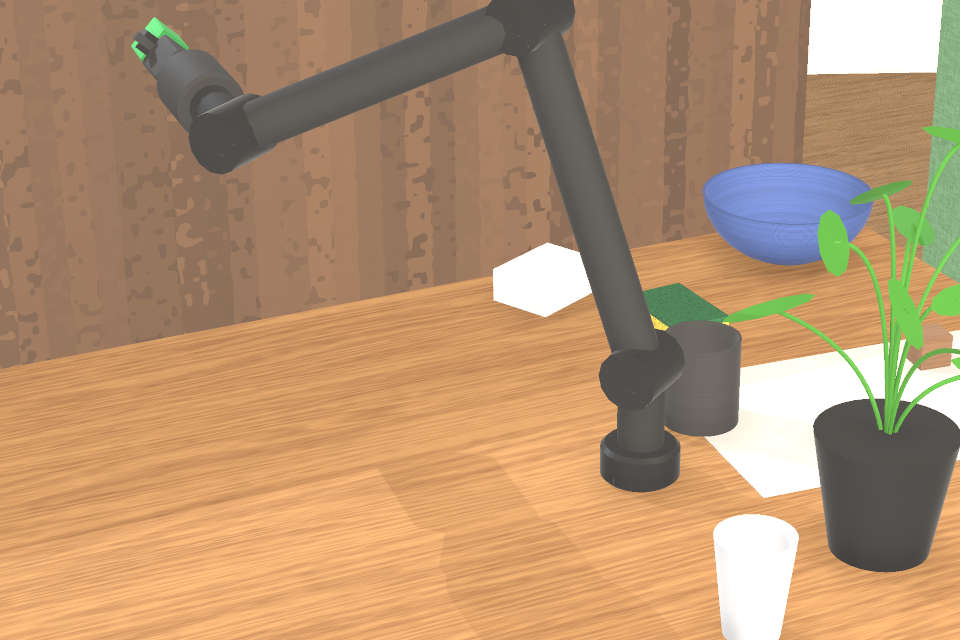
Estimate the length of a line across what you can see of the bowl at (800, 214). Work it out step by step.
True size ≈ 17.9 cm
Edges: (708, 214), (869, 214)
Size in the image = 869 − 708 = 161 px
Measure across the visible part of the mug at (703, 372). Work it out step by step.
True size ≈ 11.7 cm
Edges: (703, 320), (703, 436)
Size in the image = 436 − 320 = 116 px
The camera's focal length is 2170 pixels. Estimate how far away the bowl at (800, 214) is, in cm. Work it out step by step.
Depth = focal length × true size ÷ size in the image = 2170 × 17.9 ÷ 161 = 241.3 cm
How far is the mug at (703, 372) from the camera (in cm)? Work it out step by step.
Depth = focal length × true size ÷ size in the image = 2170 × 11.7 ÷ 116 = 218.9 cm
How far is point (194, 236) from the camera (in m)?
2.397
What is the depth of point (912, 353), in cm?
223.1
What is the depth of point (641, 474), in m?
1.986
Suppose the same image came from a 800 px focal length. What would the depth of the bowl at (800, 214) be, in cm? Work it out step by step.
Depth = focal length × true size ÷ size in the image = 800 × 17.9 ÷ 161 = 88.9 cm
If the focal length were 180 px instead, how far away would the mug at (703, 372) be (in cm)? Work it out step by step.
Depth = focal length × true size ÷ size in the image = 180 × 11.7 ÷ 116 = 18.2 cm
